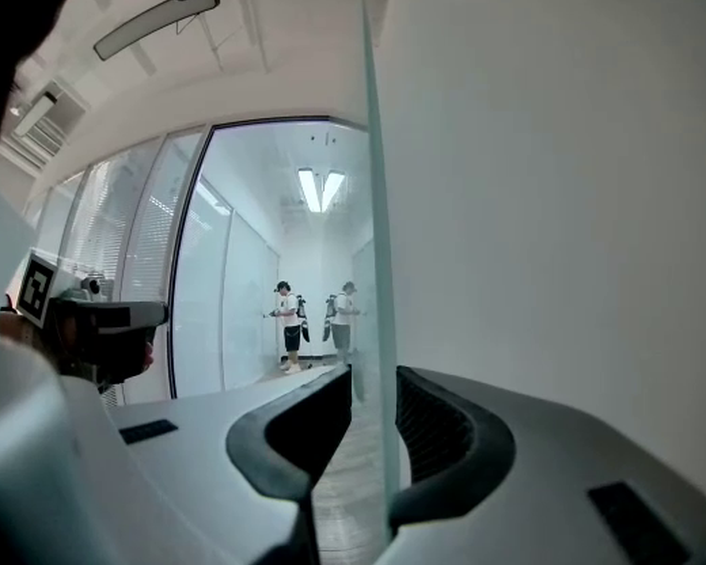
What is the depth value of point (291,113)? Measure in cm.
=> About 114.5 centimetres.
depth from camera for point (208,135)
Measure in cm.
=> About 113.1 centimetres.
For the log: distance between point (291,113) and point (235,93)? Measure in cm.
=> About 62.6 centimetres.
Can you estimate how far point (274,107) is from point (208,135)? Measure in cm.
=> About 53.3 centimetres.
